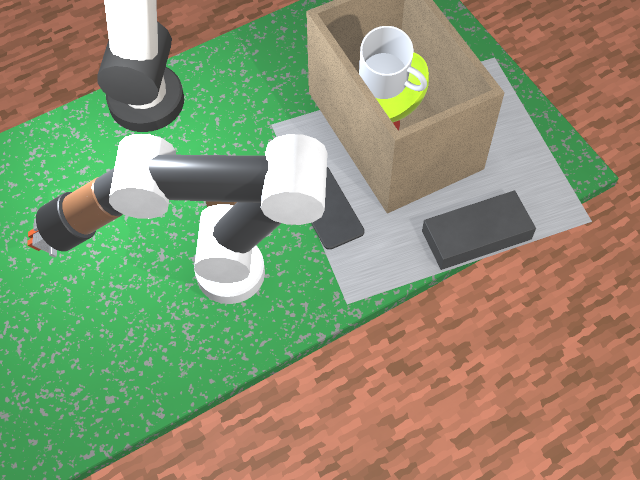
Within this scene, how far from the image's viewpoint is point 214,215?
4.751ft

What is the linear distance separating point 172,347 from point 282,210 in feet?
1.179

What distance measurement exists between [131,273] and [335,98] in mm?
462

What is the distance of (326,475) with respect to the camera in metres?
2.088

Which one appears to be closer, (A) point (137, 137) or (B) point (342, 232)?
(A) point (137, 137)

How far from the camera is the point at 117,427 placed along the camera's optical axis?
1.432 meters

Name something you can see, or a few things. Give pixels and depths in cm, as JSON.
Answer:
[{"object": "box", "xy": [478, 229], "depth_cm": 155.2}]

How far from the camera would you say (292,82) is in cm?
175.9

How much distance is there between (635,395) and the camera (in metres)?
2.174

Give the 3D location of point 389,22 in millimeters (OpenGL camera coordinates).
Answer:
(125, 392, -1666)

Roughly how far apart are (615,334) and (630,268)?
19.2 centimetres

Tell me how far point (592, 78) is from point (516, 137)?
106.6 cm

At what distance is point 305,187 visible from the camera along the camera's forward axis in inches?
48.94

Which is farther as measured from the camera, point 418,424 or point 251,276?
point 418,424

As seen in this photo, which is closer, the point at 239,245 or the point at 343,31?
the point at 239,245

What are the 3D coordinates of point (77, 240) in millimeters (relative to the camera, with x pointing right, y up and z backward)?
(-377, -1, -1435)

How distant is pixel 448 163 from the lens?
1.573m

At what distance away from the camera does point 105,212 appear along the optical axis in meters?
1.395
